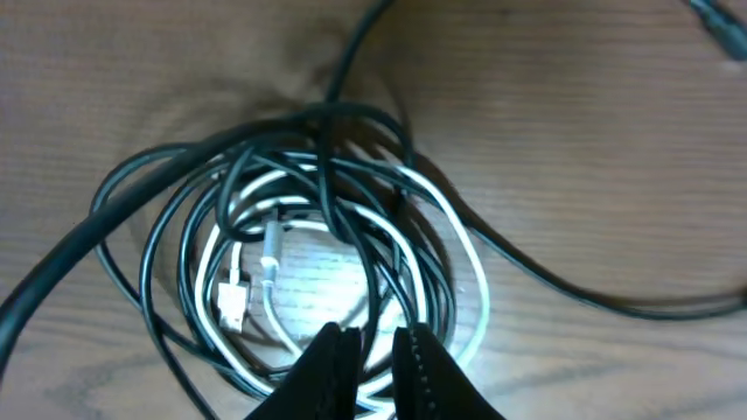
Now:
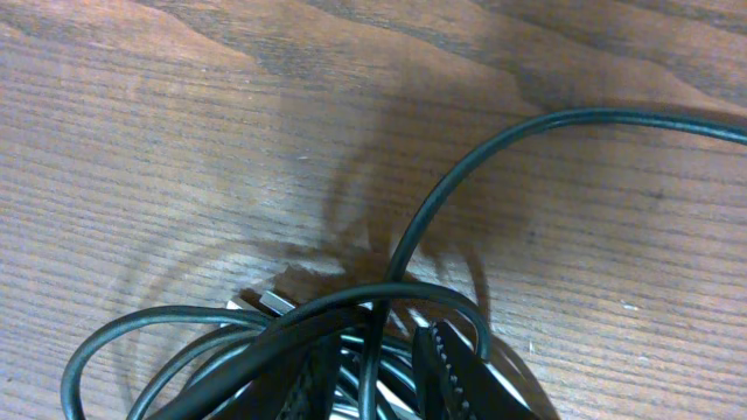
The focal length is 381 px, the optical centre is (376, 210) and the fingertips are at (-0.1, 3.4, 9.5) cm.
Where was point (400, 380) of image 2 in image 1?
[354, 186]
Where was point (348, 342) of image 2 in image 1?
[302, 158]
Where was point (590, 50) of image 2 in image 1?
out of view
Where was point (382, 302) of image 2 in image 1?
[325, 119]
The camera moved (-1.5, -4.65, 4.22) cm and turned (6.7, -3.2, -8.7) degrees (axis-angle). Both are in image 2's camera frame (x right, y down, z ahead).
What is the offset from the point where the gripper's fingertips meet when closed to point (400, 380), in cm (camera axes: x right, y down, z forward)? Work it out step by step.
Same point in image 1: (354, 186)
Lens distortion: small
Corrected for the turn = (354, 186) rotated by (-6.7, 3.2, 8.7) degrees = (376, 229)
Shift in y = 229 - 380 = -151 px
Pixels from centre = 229 - 210 = 19 px
Depth = (focal length * move down - pixels from centre * move ahead) / shift = (381 * (-4.65) - 19 * 4.22) / (-151) = (-1771.65 - 80.18) / (-151) = -1851.83 / (-151) = 12.3 cm
Right of the camera = (x - centre x) * depth / focal length = (400 - 376) * 12.3 / 381 = 0.8 cm
Down from the camera = (y - centre y) * depth / focal length = (380 - 210) * 12.3 / 381 = 5.5 cm
From the fingertips = (right, down, depth) - fingertips = (0.8, 5.5, 12.3) - (-0.1, 3.4, 9.5) = (0.9, 2.1, 2.8) cm
Between the fingers? no
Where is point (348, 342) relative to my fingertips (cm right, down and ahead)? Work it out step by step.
Same point in image 1: (302, 158)
Lens distortion: small
Corrected for the turn = (302, 158) rotated by (-6.7, 3.2, 8.7) degrees = (330, 194)
Shift in y = 194 - 342 = -148 px
Pixels from centre = 194 - 210 = -16 px
Depth = (focal length * move down - pixels from centre * move ahead) / shift = (381 * (-4.65) - (-16) * 4.22) / (-148) = (-1771.65 - (-67.52)) / (-148) = -1704.13 / (-148) = 11.5 cm
Right of the camera = (x - centre x) * depth / focal length = (348 - 376) * 11.5 / 381 = -0.8 cm
Down from the camera = (y - centre y) * depth / focal length = (342 - 210) * 11.5 / 381 = 4.0 cm
From the fingertips = (right, down, depth) - fingertips = (-0.8, 4.0, 11.5) - (-0.1, 3.4, 9.5) = (-0.7, 0.6, 2.0) cm
Between the fingers? maybe
